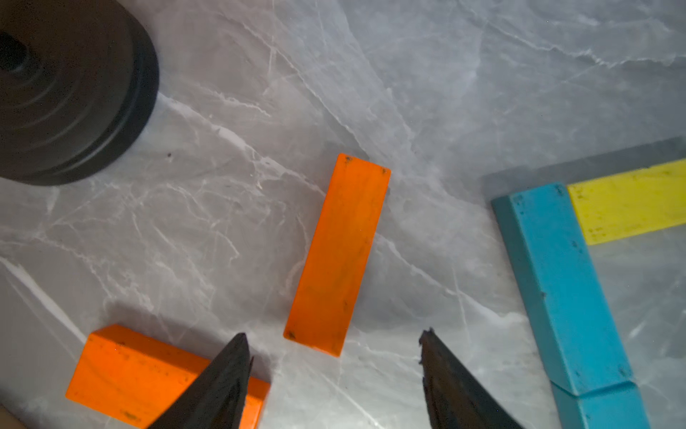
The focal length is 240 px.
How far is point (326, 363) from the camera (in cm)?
12.5
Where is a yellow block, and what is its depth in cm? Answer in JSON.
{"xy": [618, 213], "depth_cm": 11.9}
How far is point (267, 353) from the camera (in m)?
0.13
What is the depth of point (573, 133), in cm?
14.0
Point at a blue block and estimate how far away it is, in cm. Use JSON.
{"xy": [584, 359], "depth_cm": 11.0}
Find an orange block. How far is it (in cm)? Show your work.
Position in the image: (322, 307)
Edge pixels: (310, 246), (366, 263)
Span in pixels = √((366 - 310)² + (263 - 246)²) = 59 px
Real span ≈ 2.8 cm
Distance = focal length × real span / span in pixels = 240 × 2.8 / 59 = 11.4 cm
